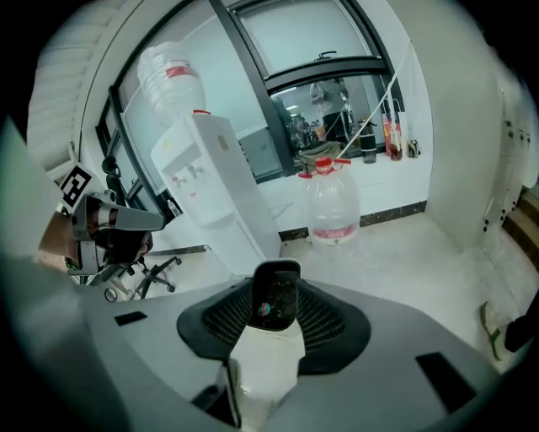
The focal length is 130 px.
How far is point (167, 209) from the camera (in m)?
1.396
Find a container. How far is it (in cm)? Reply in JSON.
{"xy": [330, 198], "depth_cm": 46.4}
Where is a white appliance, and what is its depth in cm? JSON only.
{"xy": [200, 164], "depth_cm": 41.8}
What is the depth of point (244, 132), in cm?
88.1
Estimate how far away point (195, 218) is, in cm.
57.3
